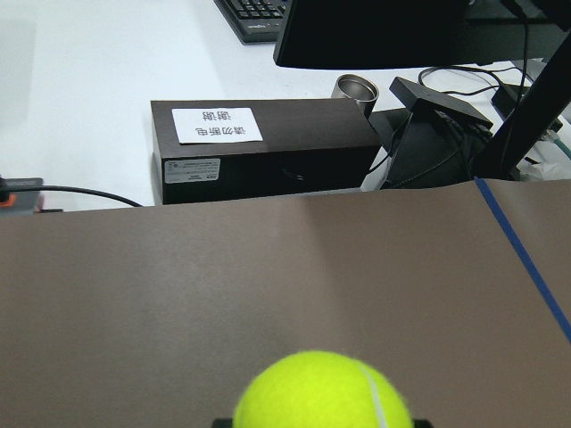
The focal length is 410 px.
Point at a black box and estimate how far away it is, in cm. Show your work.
Position in the image: (319, 144)
Opposite edges: (154, 152), (379, 143)
Span in the image = sqrt((379 - 154)^2 + (152 - 143)^2) = 225 px
Real span: about 22.4 cm
Depth = focal length * real span / span in the image = 410 * 22.4 / 225 = 40.8 cm
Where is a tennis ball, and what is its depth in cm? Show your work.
Position in the image: (314, 388)
Opposite edges: (246, 389), (394, 389)
Span in the image = 394 - 246 = 148 px
Real span: about 4.7 cm
Depth = focal length * real span / span in the image = 410 * 4.7 / 148 = 13.0 cm
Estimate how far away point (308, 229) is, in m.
0.304
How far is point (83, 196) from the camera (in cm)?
36.1
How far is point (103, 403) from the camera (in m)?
0.208
